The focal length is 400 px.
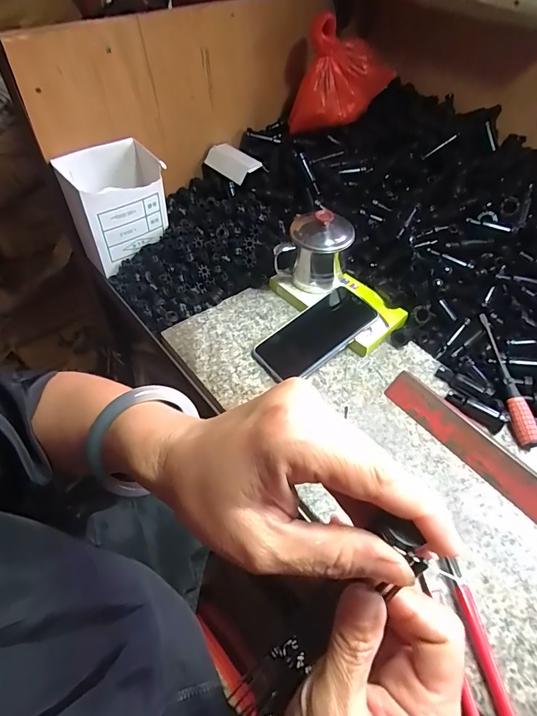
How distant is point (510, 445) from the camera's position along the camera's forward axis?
1.456 feet

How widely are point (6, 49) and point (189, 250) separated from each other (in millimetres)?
279

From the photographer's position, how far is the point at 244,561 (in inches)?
5.91

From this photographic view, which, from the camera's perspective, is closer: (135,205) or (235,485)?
(235,485)

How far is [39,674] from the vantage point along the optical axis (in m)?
0.22

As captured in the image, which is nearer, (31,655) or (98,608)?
(31,655)

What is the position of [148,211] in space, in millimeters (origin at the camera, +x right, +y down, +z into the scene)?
(-172, -209, 565)

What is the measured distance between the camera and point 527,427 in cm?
43.4

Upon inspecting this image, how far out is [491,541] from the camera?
14.83 inches

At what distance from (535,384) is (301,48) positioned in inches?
24.93

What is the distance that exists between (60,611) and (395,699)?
19.8 cm

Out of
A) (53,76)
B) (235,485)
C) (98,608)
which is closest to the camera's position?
(235,485)

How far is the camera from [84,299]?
1.23 metres

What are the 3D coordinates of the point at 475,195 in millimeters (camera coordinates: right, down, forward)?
(306, -241, 583)

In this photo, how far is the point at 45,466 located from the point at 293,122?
628 mm

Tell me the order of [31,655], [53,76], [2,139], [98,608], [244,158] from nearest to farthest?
1. [31,655]
2. [98,608]
3. [53,76]
4. [244,158]
5. [2,139]

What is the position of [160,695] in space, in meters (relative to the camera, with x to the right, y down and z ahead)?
(-0.079, 0.249, 0.297)

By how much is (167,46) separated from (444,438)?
22.98 inches

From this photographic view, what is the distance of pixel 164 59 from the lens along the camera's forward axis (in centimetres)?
50.6

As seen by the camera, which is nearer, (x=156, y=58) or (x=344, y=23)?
(x=156, y=58)

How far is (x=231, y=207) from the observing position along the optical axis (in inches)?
23.61

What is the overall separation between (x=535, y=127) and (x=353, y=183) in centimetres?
27.9

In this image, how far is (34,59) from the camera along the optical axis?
1.400ft
